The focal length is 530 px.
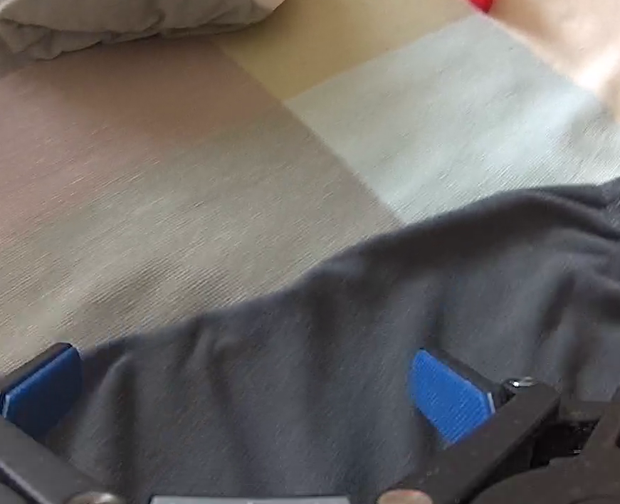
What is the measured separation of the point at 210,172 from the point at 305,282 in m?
0.071

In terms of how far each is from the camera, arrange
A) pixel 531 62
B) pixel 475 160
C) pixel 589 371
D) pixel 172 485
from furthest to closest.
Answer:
pixel 531 62
pixel 475 160
pixel 589 371
pixel 172 485

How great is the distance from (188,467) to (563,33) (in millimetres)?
359

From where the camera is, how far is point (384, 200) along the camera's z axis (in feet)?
0.773

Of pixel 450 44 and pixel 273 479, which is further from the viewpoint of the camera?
pixel 450 44

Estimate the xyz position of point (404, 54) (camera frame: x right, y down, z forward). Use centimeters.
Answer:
(5.8, -11.5, 29.6)

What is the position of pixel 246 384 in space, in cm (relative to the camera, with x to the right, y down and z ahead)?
(-2.2, 4.6, 18.2)

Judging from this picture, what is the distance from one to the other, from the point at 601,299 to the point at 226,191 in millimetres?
172

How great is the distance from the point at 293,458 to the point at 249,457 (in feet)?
0.048

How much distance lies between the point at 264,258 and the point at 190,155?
0.066 metres

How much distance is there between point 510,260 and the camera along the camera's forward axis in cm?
21.6

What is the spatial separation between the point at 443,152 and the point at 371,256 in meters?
0.079

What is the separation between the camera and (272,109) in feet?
0.855

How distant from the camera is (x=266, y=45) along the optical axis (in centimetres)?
29.0

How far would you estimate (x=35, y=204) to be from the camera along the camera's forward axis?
218mm

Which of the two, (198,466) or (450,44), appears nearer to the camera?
(198,466)

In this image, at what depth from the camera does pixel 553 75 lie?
0.300 meters

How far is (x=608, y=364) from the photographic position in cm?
19.0

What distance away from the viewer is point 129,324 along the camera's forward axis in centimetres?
19.3

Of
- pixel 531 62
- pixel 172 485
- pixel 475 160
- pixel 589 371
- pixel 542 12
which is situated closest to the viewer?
pixel 172 485

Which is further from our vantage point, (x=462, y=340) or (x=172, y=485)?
(x=462, y=340)

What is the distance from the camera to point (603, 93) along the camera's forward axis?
11.64 inches

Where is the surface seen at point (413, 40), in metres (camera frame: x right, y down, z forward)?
(0.066, -0.128, 0.305)
